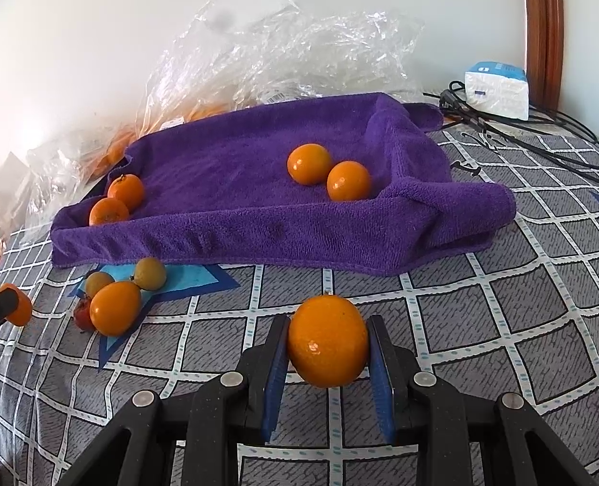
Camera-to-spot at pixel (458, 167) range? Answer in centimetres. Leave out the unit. 21.3
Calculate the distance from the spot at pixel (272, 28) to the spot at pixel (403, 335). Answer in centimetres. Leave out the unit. 44.5
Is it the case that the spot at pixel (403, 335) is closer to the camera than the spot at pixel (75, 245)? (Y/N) Y
